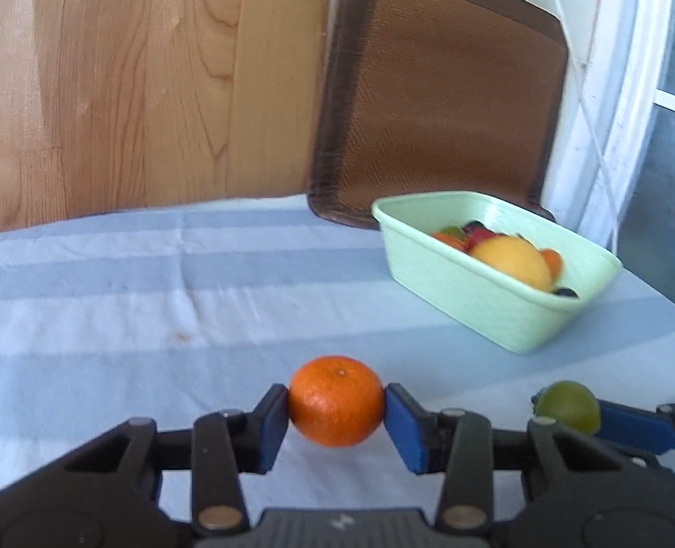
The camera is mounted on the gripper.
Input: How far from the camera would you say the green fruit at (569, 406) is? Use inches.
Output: It's roughly 5.8 inches from the lens.
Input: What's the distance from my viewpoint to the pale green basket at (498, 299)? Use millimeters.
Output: Its depth is about 236 millimeters.
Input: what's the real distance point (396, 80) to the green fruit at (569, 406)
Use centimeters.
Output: The distance is about 38.8 centimeters.
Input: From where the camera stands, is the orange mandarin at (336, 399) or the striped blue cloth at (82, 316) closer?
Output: The nearer one is the orange mandarin.
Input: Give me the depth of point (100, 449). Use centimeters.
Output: I'd say 7.8 centimeters.
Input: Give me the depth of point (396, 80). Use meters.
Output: Depth: 0.423 meters.
